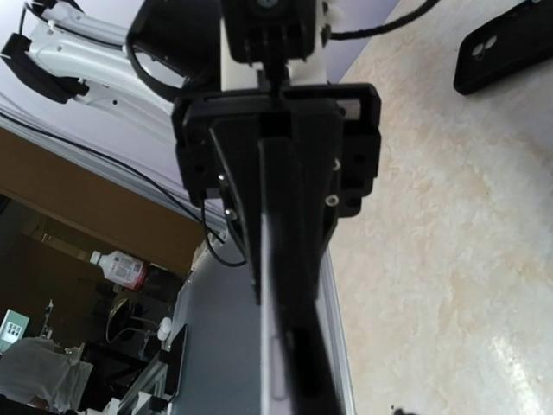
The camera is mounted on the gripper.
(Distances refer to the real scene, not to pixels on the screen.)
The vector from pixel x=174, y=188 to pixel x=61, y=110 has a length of 0.272 m.
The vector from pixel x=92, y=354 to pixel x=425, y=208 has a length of 3.221 m.
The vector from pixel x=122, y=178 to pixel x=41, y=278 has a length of 3.757 m.
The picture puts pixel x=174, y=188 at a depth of 0.895 m.
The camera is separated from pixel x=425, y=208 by 0.384 m.
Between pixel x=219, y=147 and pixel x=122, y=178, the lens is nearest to pixel x=219, y=147.
